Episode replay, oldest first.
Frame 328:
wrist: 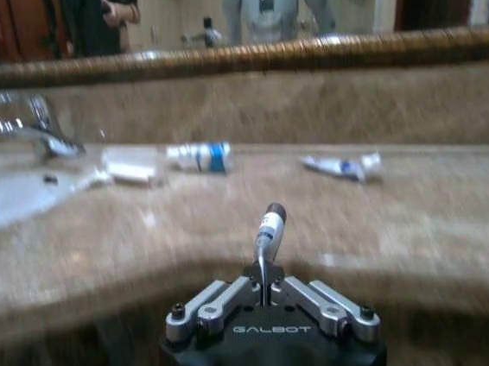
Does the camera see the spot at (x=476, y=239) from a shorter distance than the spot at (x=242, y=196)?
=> yes
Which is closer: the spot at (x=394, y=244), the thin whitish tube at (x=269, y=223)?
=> thin whitish tube at (x=269, y=223)
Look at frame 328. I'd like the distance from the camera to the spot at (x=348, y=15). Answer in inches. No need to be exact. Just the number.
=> 99
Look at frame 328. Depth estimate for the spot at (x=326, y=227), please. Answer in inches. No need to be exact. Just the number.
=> 15
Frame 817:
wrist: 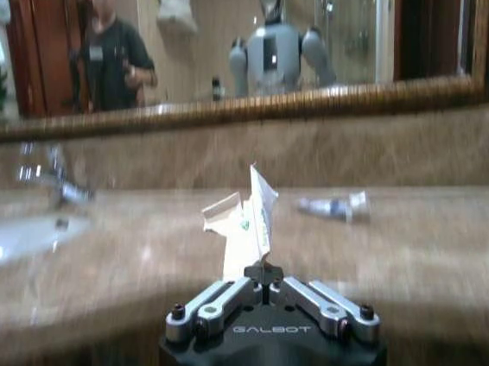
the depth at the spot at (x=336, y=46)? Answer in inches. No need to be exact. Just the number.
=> 103
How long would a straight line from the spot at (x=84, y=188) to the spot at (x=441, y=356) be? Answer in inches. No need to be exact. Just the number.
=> 37
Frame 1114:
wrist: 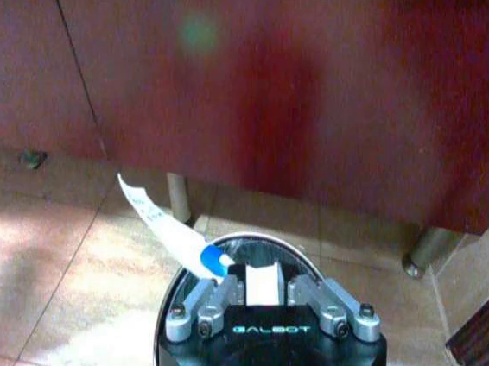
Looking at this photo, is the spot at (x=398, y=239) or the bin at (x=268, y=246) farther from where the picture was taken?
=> spot at (x=398, y=239)
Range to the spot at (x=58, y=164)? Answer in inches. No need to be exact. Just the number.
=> 34
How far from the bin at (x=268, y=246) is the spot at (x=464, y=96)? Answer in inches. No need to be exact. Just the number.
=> 13
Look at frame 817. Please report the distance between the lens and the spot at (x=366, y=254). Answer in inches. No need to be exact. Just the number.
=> 15
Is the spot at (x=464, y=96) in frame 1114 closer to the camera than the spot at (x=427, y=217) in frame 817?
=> yes
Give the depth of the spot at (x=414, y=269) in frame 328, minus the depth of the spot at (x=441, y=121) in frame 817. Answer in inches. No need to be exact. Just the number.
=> -11
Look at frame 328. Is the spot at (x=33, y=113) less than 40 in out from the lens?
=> yes
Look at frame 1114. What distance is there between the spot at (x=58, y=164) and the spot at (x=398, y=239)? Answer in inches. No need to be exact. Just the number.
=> 40
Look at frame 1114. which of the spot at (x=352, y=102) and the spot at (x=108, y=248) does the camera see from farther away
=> spot at (x=108, y=248)
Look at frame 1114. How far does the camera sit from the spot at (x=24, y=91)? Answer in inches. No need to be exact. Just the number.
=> 21
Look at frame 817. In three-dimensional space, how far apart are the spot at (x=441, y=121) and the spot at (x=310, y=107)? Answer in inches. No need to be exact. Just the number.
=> 11
